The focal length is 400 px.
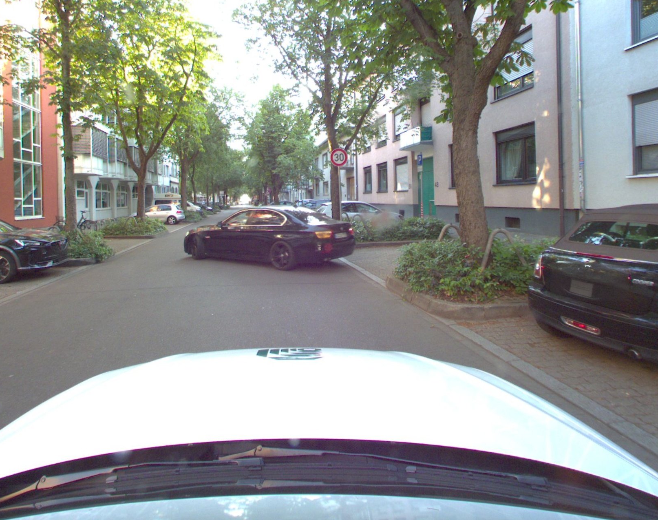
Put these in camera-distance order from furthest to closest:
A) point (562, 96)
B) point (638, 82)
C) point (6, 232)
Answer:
point (562, 96), point (638, 82), point (6, 232)

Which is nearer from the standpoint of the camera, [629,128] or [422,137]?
[629,128]

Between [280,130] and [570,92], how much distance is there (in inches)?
1045

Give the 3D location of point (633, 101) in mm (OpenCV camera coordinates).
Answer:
(7118, -3763, 9804)

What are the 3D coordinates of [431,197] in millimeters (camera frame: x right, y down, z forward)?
(5051, -3189, 20426)

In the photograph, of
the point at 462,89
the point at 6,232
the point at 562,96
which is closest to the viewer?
the point at 462,89

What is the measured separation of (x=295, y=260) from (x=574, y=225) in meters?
5.55

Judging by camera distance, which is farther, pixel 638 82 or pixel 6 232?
pixel 638 82

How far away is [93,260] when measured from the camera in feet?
33.3

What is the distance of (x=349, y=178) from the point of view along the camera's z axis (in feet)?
117

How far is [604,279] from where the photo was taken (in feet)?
12.5

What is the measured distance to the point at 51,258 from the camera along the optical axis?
8.21 meters

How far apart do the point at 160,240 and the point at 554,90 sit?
49.6 feet

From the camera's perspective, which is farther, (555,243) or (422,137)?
(422,137)

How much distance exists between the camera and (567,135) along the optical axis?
11574 mm

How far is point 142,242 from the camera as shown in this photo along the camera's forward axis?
1563 cm

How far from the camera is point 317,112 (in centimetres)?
1435

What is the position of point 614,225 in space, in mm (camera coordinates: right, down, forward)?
(2763, -370, 4231)

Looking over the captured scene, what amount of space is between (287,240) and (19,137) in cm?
1743

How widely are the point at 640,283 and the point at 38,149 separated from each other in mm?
24548

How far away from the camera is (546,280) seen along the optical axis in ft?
14.1

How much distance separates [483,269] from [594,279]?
187 centimetres

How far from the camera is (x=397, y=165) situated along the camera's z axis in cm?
2413
